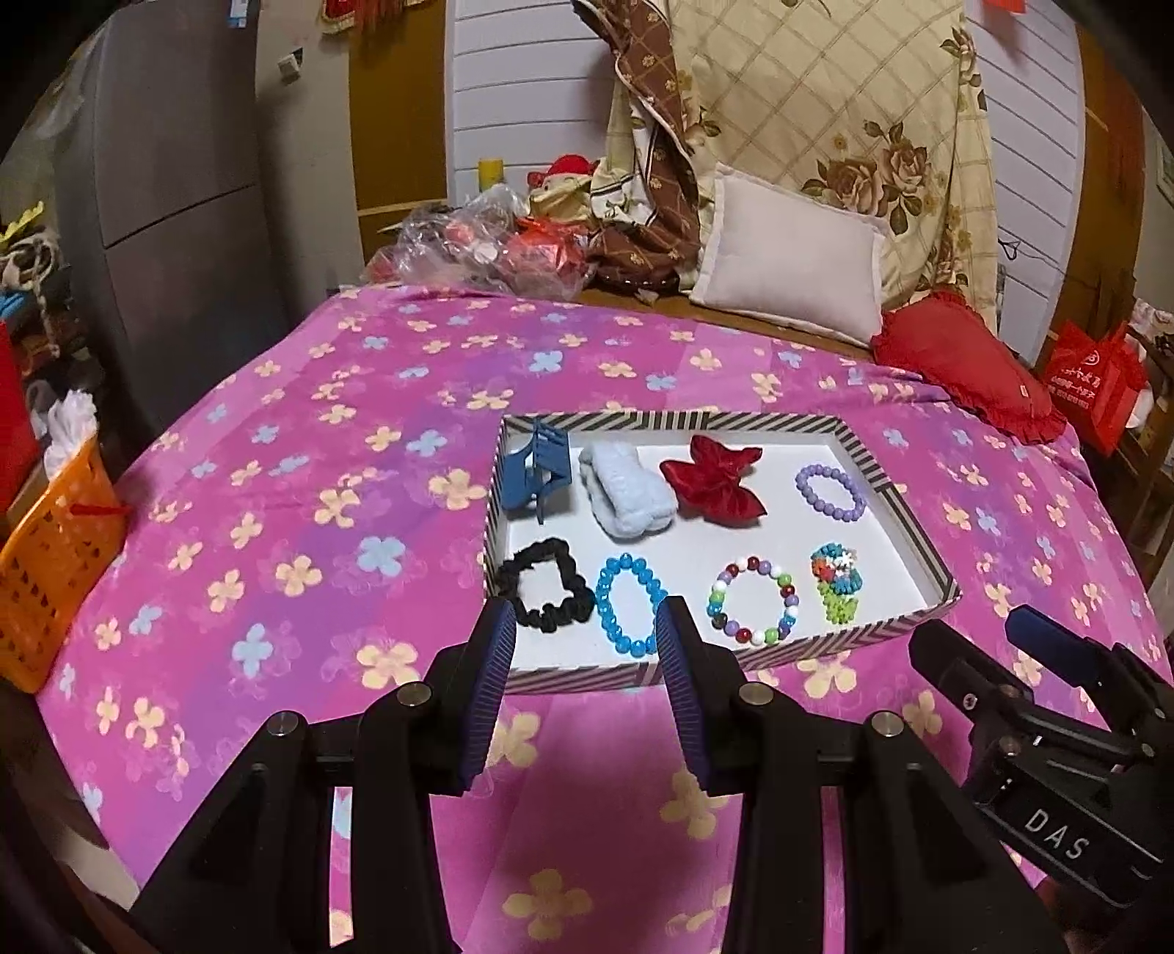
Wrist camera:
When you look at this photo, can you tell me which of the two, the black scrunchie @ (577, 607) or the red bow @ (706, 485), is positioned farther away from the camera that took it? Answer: The red bow.
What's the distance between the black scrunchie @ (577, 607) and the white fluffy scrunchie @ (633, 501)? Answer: ~8.0 cm.
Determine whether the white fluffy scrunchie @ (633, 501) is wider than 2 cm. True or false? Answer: True.
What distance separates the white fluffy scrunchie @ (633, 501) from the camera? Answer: ~30.0 cm.
